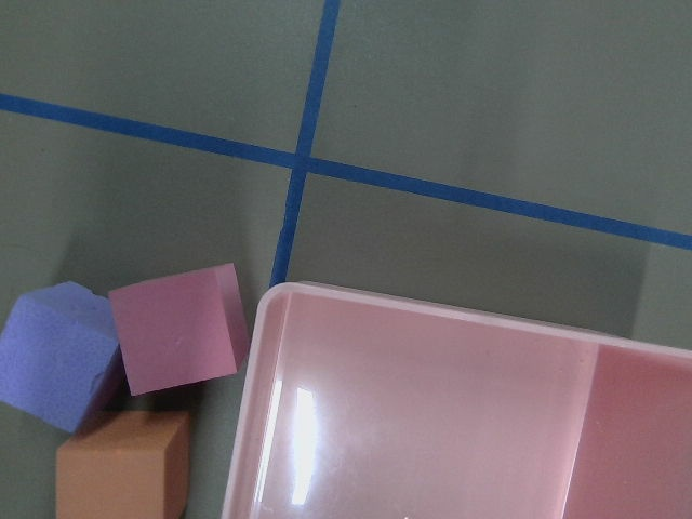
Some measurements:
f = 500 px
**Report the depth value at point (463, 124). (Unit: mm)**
337

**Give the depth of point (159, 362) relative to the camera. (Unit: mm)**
276

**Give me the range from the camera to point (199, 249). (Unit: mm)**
332

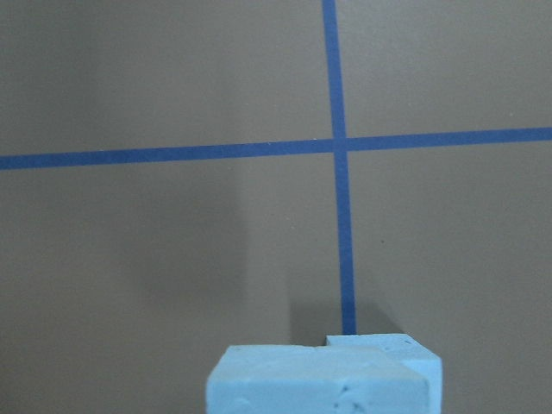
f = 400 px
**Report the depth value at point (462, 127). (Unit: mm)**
295

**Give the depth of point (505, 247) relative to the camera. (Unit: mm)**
293

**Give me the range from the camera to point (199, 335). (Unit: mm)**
282

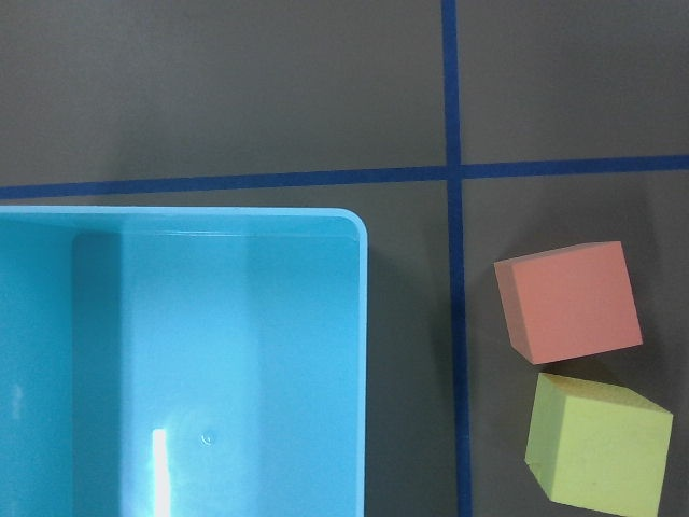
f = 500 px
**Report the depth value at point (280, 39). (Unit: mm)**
364

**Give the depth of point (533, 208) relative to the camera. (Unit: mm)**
348

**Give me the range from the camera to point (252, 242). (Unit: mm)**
370

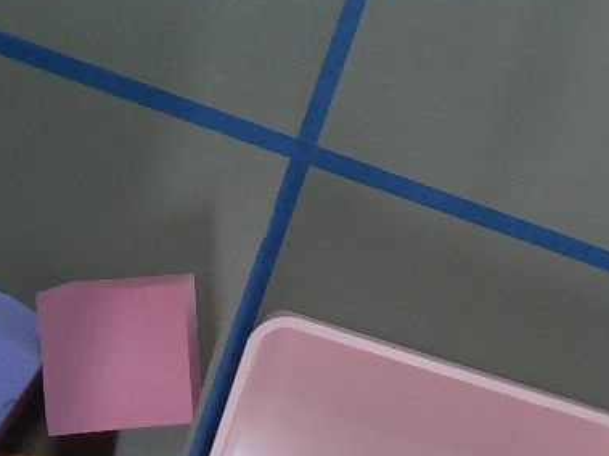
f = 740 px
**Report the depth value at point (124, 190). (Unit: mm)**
361

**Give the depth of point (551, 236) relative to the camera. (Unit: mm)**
379

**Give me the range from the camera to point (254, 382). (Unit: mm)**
366

